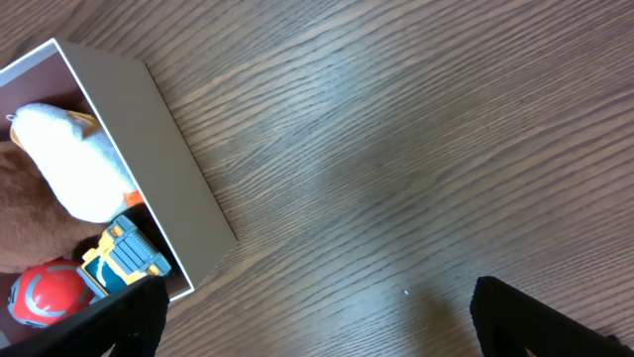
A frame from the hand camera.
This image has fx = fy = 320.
What distance lies between the white duck plush and the tips of the gripper? The fingertips are 246mm from the white duck plush.
Estimate the left/right move needed to align the gripper with the brown plush toy. 229mm to the left, more or less.
If the hand keeps moving straight where it points, how far until the fingertips are level with the brown plush toy? Approximately 151mm.
